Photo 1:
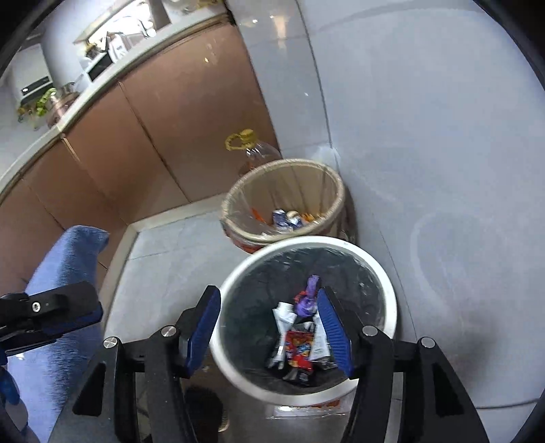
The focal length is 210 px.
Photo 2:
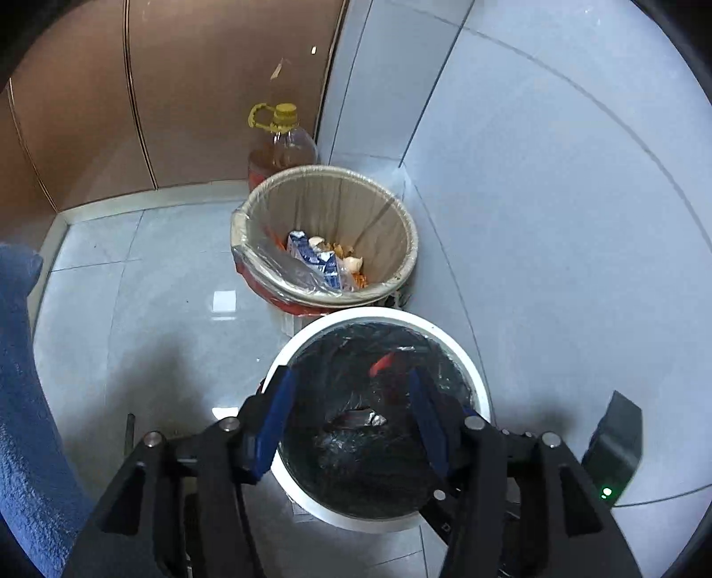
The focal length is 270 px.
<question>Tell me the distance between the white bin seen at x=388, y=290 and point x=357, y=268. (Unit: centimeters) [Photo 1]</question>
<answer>roughly 6.7 cm</answer>
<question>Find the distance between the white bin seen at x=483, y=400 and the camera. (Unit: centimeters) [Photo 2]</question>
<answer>Maybe 27.6 cm.</answer>
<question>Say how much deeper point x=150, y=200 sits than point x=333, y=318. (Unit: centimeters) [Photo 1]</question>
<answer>Close to 80.5 cm.</answer>
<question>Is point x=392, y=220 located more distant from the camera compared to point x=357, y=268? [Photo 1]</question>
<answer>nope</answer>
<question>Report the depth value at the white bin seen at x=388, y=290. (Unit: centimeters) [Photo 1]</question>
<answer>The camera is 22.5 cm from the white bin seen at x=388, y=290.</answer>
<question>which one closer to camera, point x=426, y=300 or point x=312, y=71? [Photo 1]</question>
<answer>Point x=426, y=300, I think.</answer>
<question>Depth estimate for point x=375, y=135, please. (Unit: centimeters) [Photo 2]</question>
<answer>About 43.2 cm.</answer>
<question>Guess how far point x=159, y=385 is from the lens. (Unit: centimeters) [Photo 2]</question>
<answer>About 46.6 cm.</answer>
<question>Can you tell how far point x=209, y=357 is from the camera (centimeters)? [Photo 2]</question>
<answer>52.6 cm or so.</answer>
